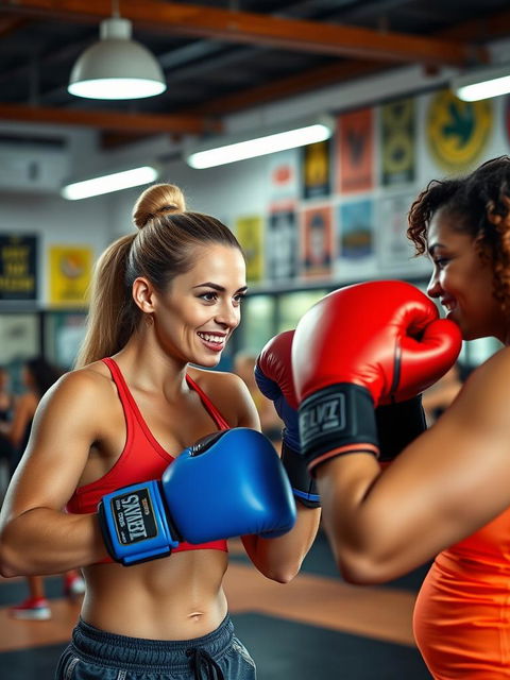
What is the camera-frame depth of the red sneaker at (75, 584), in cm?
553.1
